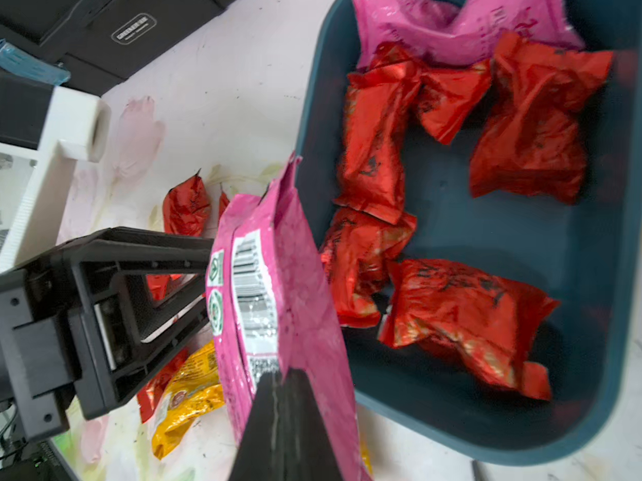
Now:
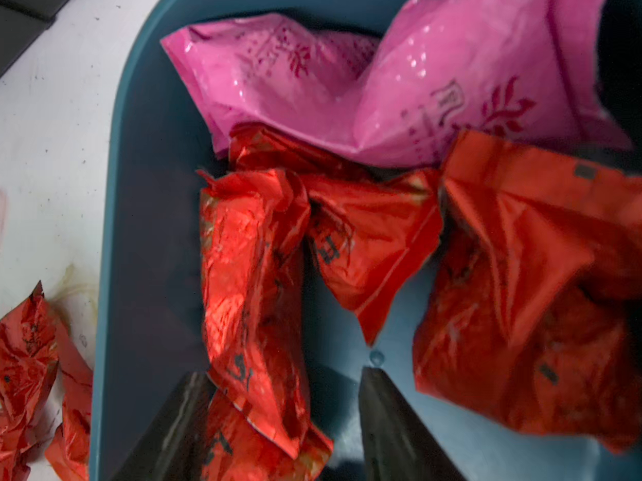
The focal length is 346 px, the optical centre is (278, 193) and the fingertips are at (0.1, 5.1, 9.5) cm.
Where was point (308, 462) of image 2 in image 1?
[401, 231]
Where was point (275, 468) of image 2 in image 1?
[383, 227]
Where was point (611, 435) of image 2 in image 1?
[568, 179]
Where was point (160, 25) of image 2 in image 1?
out of view
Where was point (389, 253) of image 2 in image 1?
[461, 103]
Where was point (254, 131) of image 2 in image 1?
[390, 48]
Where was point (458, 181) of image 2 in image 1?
[501, 55]
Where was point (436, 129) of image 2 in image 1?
[492, 29]
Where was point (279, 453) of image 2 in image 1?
[385, 223]
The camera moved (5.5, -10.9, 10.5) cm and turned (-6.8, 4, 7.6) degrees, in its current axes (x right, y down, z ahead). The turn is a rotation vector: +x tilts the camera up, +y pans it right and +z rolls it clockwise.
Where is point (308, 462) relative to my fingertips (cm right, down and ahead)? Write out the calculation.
Same point in image 1: (401, 231)
Lens distortion: small
Corrected for the turn = (401, 231) rotated by (6.8, -4, -7.6) degrees = (375, 175)
Shift in y = 175 − 462 = -287 px
Pixels from centre = 175 − 193 = -18 px
Depth = (focal length × move down − pixels from centre × move ahead) / shift = (346 × (-10.9) − (-18) × 10.5) / (-287) = (-3771.4 − (-189)) / (-287) = -3582.4 / (-287) = 12.5 cm
Right of the camera ≈ 1.1 cm
Down from the camera ≈ 9.1 cm
Offset = (right, down, depth) − fingertips = (1.1, 9.1, 12.5) − (0.1, 5.1, 9.5) = (1.0, 4.0, 3.0) cm
Between the fingers? no
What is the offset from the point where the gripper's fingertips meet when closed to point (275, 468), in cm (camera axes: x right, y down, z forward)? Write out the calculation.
Same point in image 1: (383, 227)
Lens distortion: small
Corrected for the turn = (383, 227) rotated by (6.8, -4, -7.6) degrees = (358, 173)
Shift in y = 173 − 468 = -295 px
Pixels from centre = 173 − 193 = -20 px
Depth = (focal length × move down − pixels from centre × move ahead) / shift = (346 × (-10.9) − (-20) × 10.5) / (-295) = (-3771.4 − (-210)) / (-295) = -3561.4 / (-295) = 12.1 cm
Right of the camera ≈ -0.1 cm
Down from the camera ≈ 9.0 cm
Offset = (right, down, depth) − fingertips = (-0.1, 9.0, 12.1) − (0.1, 5.1, 9.5) = (-0.2, 3.9, 2.6) cm
Between the fingers? no
